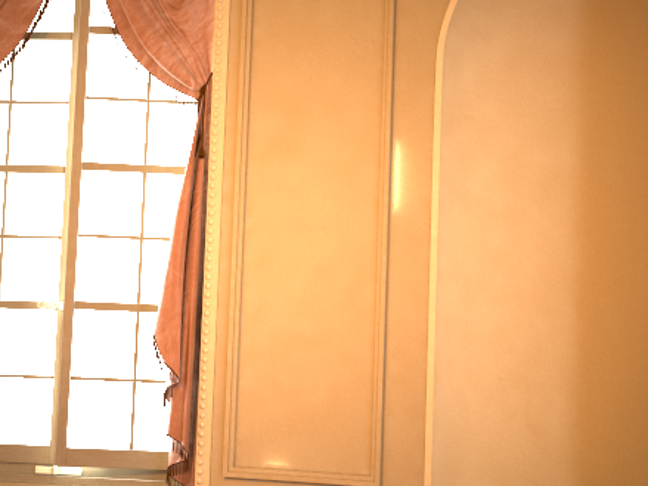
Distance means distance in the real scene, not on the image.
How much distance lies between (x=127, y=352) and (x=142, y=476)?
0.55 m

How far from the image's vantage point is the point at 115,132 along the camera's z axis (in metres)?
5.83

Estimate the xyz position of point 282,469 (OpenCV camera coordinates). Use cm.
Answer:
(-17, 92, 531)

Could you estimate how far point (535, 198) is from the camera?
17.4ft

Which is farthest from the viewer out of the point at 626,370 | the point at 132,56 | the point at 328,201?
the point at 132,56

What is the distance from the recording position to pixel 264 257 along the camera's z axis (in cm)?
546

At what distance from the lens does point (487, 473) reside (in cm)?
516

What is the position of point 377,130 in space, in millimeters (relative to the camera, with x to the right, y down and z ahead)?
(213, -453, 5316)

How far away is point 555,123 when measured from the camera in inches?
210

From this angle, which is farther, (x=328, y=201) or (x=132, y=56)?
(x=132, y=56)

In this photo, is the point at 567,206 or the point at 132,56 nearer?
the point at 567,206

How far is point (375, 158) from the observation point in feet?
17.4

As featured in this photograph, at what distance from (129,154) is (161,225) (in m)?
0.35

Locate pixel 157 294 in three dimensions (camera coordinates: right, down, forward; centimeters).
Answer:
(-74, 23, 576)

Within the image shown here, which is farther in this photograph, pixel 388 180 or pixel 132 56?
pixel 132 56

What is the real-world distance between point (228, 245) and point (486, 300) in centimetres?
111

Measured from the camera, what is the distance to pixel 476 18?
5.29 m

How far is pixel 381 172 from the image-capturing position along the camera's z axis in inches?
207

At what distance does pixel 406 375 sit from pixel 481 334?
1.16ft

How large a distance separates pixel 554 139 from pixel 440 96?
0.52 m

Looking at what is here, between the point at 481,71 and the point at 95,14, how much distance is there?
1791 mm

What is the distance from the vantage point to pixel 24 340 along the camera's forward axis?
5830 mm

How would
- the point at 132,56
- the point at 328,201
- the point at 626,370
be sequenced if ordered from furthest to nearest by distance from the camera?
the point at 132,56
the point at 328,201
the point at 626,370
